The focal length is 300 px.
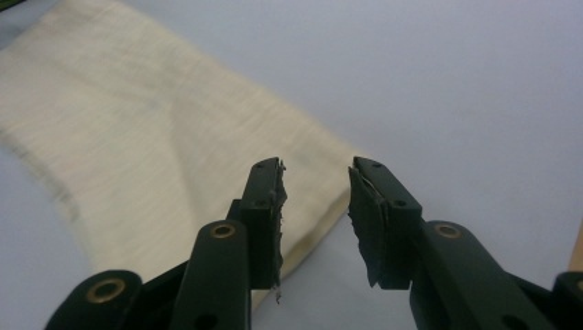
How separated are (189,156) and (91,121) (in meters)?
0.088

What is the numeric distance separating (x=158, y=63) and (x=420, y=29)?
0.213 m

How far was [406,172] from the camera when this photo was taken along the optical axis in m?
0.167

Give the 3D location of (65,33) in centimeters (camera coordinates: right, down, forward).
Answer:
(-21.6, -12.6, 28.4)

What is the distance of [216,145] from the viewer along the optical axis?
192 millimetres

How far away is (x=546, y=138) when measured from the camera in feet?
0.557

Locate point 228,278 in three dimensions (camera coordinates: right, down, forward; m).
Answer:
(-0.011, 0.021, 0.055)

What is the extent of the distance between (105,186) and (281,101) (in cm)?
12.5

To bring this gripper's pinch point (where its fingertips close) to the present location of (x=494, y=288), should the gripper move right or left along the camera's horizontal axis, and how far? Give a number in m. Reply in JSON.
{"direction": "right", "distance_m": 0.026}

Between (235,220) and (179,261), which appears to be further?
(179,261)

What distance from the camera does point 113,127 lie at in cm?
21.0

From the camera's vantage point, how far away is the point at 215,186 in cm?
17.5

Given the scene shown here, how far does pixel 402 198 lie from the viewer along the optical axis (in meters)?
0.076

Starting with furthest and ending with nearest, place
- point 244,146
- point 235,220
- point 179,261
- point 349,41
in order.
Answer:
point 349,41 → point 244,146 → point 179,261 → point 235,220

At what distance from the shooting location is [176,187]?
0.177 m

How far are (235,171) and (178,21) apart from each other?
186 mm

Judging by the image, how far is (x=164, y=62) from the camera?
9.67 inches

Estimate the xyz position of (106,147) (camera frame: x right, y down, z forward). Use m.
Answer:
(-0.124, -0.011, 0.200)

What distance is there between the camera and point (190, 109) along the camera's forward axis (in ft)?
0.694

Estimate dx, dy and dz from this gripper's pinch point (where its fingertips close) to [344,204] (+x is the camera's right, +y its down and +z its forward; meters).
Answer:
(0.020, 0.014, 0.047)

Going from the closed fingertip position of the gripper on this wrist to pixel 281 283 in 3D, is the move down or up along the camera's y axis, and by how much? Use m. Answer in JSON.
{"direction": "down", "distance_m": 0.050}

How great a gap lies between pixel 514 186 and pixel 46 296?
251mm

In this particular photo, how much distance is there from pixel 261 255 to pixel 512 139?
0.170 m

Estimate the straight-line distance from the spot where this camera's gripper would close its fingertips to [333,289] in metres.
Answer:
0.057

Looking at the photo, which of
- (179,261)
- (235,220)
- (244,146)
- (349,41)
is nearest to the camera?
(235,220)

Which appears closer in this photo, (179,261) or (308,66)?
(179,261)

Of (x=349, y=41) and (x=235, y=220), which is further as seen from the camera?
(x=349, y=41)
